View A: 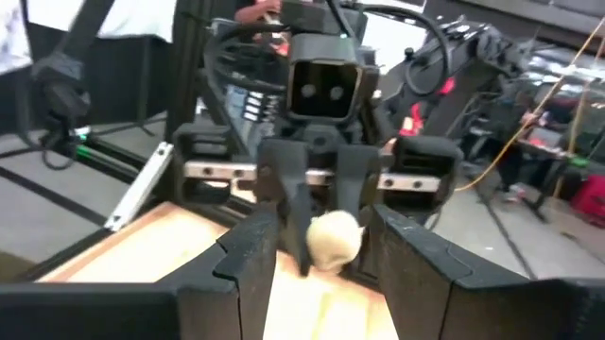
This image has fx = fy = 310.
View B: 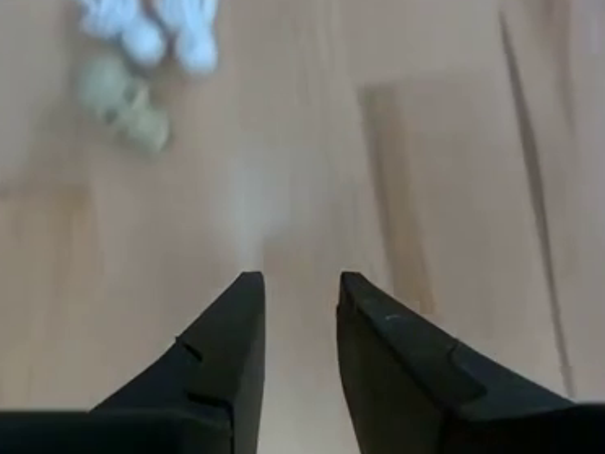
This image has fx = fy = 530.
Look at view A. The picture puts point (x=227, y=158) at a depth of eight inches.
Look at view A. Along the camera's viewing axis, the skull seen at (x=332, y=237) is five inches out.
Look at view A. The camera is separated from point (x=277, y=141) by seven inches.
